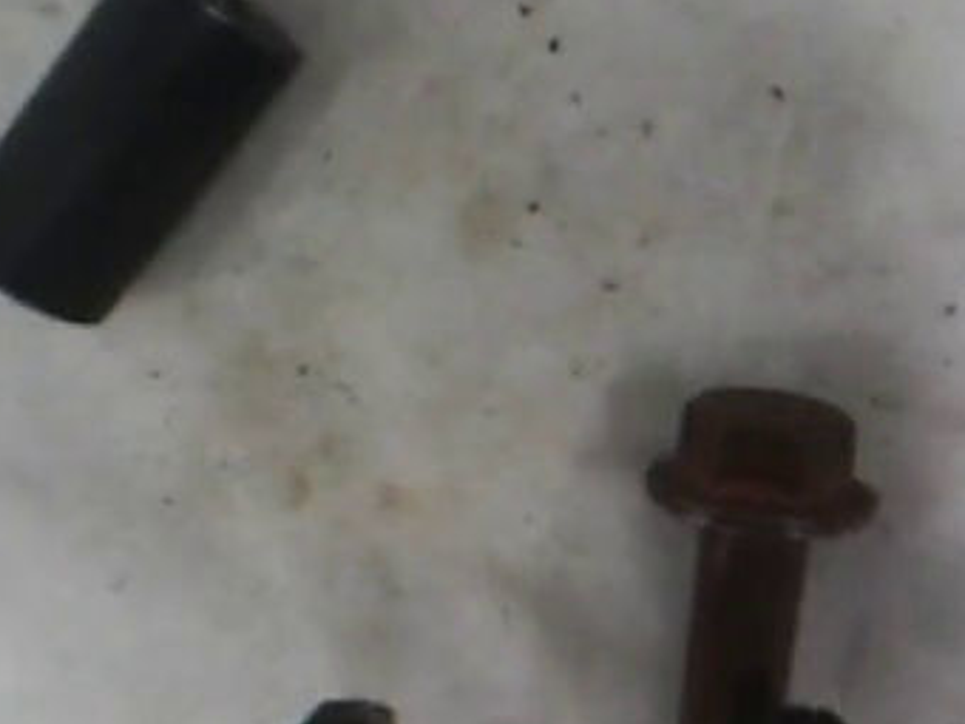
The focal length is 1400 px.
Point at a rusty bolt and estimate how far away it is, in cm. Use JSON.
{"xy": [742, 719], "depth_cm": 12.8}
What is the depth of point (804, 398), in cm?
13.3
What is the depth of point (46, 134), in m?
0.13
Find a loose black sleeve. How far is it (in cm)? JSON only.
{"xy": [117, 132], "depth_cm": 13.0}
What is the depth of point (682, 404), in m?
0.14
